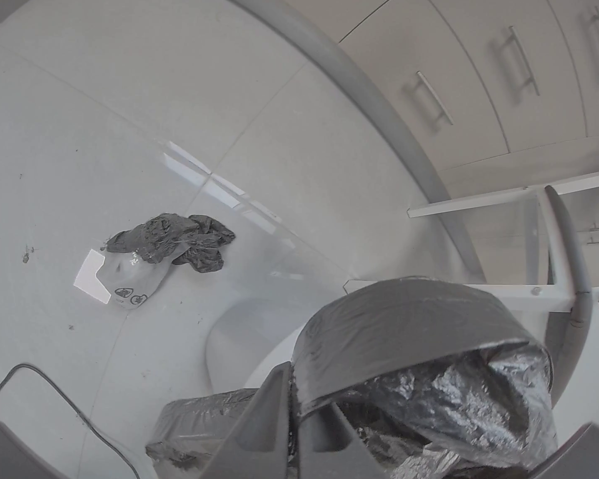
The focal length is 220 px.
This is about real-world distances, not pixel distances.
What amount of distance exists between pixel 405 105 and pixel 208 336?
66.8 cm

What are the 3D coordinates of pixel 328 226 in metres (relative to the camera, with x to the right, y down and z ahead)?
(0.064, -0.028, 0.473)

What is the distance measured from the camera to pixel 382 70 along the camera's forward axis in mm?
418

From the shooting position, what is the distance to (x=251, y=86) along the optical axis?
1.307 ft

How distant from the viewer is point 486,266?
821mm

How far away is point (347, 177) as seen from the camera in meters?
0.521

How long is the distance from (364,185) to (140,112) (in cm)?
52.0

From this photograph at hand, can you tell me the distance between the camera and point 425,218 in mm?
740

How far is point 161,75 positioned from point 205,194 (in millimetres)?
254

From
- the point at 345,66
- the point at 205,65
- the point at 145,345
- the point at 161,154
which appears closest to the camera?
the point at 145,345

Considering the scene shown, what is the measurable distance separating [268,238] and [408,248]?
487 millimetres

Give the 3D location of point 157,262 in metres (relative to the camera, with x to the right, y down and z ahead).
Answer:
(-0.169, 0.025, 0.226)

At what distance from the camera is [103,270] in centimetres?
19.0

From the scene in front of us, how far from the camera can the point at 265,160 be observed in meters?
0.403

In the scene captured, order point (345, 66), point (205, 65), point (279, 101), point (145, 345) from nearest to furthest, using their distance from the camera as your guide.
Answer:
1. point (145, 345)
2. point (205, 65)
3. point (279, 101)
4. point (345, 66)

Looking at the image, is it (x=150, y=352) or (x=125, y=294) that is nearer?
(x=125, y=294)

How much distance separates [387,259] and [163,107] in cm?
62.8

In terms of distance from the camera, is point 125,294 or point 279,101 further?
point 279,101

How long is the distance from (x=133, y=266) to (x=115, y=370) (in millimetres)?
190

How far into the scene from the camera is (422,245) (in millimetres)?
713

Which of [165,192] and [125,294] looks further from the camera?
[165,192]

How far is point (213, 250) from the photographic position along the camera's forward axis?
0.270 m

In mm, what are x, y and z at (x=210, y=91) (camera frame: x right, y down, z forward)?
(-165, -286, 350)
